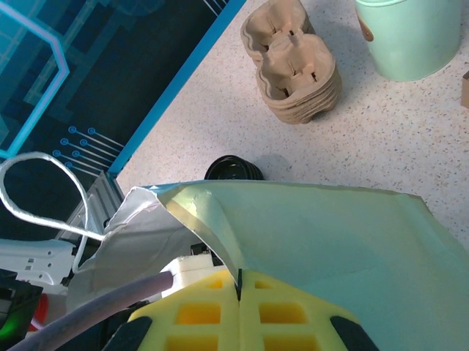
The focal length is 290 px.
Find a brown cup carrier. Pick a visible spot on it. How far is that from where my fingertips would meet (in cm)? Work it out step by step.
Where the fingertips would meet: at (239, 284), depth ~ 9.3 cm
Brown cup carrier: at (297, 76), depth ~ 43.6 cm
Forward = object depth - fingertip depth = 43.6 - 9.3 = 34.3 cm
Right of the fingertips ~ 9.3 cm
Down from the fingertips ~ -19.1 cm
Distance = sqrt(forward**2 + right**2 + down**2) = sqrt(34.3**2 + 9.3**2 + (-19.1)**2) = 40.3 cm
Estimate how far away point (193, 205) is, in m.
0.099
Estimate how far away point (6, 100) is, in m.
0.593
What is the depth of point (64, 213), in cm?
80.5
